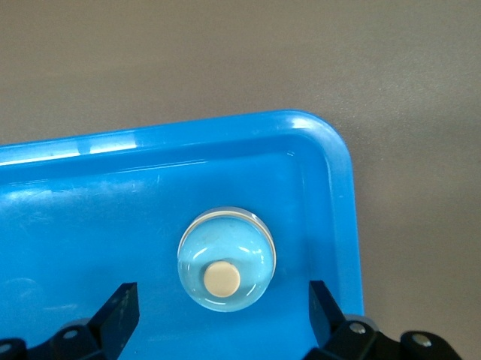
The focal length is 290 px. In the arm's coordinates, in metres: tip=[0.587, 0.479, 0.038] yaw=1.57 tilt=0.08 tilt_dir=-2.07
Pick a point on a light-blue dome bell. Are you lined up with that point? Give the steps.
Light-blue dome bell: at (225, 255)
Spot straight below the gripper: (223, 286)
Offset right in the picture ≈ 0.002 m
Offset up in the picture ≈ 0.018 m
Picture right, in the arm's axes = (cos(yaw), sin(yaw)) = (cos(1.57), sin(1.57)) = (0.001, 1.000)
Picture up, in the arm's axes = (-sin(yaw), cos(yaw)) = (-1.000, 0.001)
Move = offset right · picture right + offset up · picture up = 0.002 · (0.001, 1.000) + 0.018 · (-1.000, 0.001) = (-0.018, 0.002) m
New position = tip + move = (0.587, 0.479) + (-0.018, 0.002) = (0.569, 0.481) m
Length of the move = √((-0.018)² + 0.002²) = 0.018 m
Lined up (within 0.02 m)? 0.018 < 0.02, so yes
